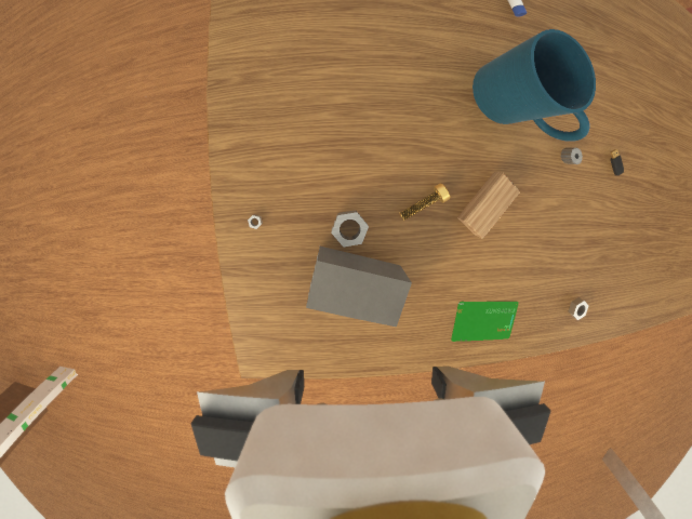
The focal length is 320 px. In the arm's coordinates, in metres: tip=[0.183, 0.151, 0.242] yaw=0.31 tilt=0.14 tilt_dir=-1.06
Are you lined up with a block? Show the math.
Block: pixel (358, 287)
Going straight down, the gripper lands at: (351, 269)
Error right in the picture ≈ 0.006 m
Error up in the picture ≈ -0.017 m
Picture right, in the arm's axes = (cos(yaw), sin(yaw)) = (cos(0.31), sin(0.31)) = (0.952, 0.305)
Picture up, in the arm's axes = (-sin(yaw), cos(yaw)) = (-0.305, 0.952)
Move = error right × picture right + error up × picture up = 0.006 × (0.952, 0.305) + (-0.017) × (-0.305, 0.952) = (0.011, -0.014) m
New position = tip + move = (0.183, 0.151) + (0.011, -0.014) = (0.194, 0.137) m
Length of the move = √(0.011² + (-0.014)²) = 0.018 m
Lined up (within 0.02 m)? 0.018 < 0.02, so yes
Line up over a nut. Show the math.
Nut: pixel (353, 238)
Going straight down, the gripper lands at: (351, 269)
Error right in the picture ≈ 0.004 m
Error up in the picture ≈ 0.019 m
Picture right, in the arm's axes = (cos(yaw), sin(yaw)) = (cos(0.31), sin(0.31)) = (0.952, 0.305)
Picture up, in the arm's axes = (-sin(yaw), cos(yaw)) = (-0.305, 0.952)
Move = error right × picture right + error up × picture up = 0.004 × (0.952, 0.305) + 0.019 × (-0.305, 0.952) = (-0.002, 0.019) m
New position = tip + move = (0.183, 0.151) + (-0.002, 0.019) = (0.181, 0.170) m
Length of the move = √((-0.002)² + 0.019²) = 0.019 m
Lined up already (within 0.02 m)? 0.019 < 0.02, so yes
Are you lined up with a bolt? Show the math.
Bolt: pixel (427, 201)
Going straight down, the gripper lands at: (351, 269)
Error right in the picture ≈ 0.079 m
Error up in the picture ≈ 0.056 m
Picture right, in the arm's axes = (cos(yaw), sin(yaw)) = (cos(0.31), sin(0.31)) = (0.952, 0.305)
Picture up, in the arm's axes = (-sin(yaw), cos(yaw)) = (-0.305, 0.952)
Move = error right × picture right + error up × picture up = 0.079 × (0.952, 0.305) + 0.056 × (-0.305, 0.952) = (0.058, 0.077) m
New position = tip + move = (0.183, 0.151) + (0.058, 0.077) = (0.241, 0.228) m
Length of the move = √(0.058² + 0.077²) = 0.096 m
Lined up (within 0.02 m)? 0.096 ≥ 0.02, so no
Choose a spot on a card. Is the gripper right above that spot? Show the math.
Card: pixel (483, 320)
Going straight down, the gripper lands at: (351, 269)
Error right in the picture ≈ 0.166 m
Error up in the picture ≈ -0.089 m
Picture right, in the arm's axes = (cos(yaw), sin(yaw)) = (cos(0.31), sin(0.31)) = (0.952, 0.305)
Picture up, in the arm's axes = (-sin(yaw), cos(yaw)) = (-0.305, 0.952)
Move = error right × picture right + error up × picture up = 0.166 × (0.952, 0.305) + (-0.089) × (-0.305, 0.952) = (0.185, -0.034) m
New position = tip + move = (0.183, 0.151) + (0.185, -0.034) = (0.368, 0.117) m
Length of the move = √(0.185² + (-0.034)²) = 0.188 m
Lined up (within 0.02 m)? 0.188 ≥ 0.02, so no
